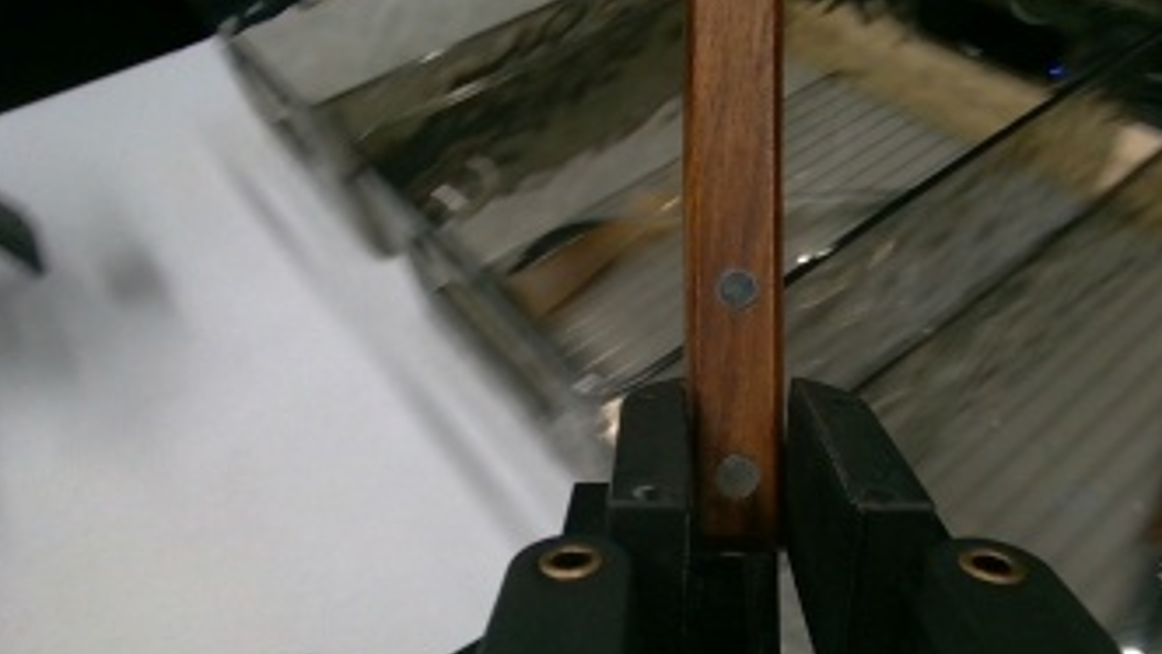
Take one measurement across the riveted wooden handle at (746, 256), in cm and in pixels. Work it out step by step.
Actual size ~ 1.1 cm
Opposite edges: (688, 257), (779, 256)
Size in the image = sqrt((779 - 688)**2 + (257 - 256)**2) = 91 px
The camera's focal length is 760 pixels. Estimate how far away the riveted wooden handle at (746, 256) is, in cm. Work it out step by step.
Distance = focal length * actual size / size in the image = 760 * 1.1 / 91 = 9.2 cm
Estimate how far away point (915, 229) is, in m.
0.229
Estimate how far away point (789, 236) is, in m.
0.323
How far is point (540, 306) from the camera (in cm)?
29.8
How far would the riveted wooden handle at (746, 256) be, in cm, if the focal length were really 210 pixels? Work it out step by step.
Distance = focal length * actual size / size in the image = 210 * 1.1 / 91 = 2.5 cm
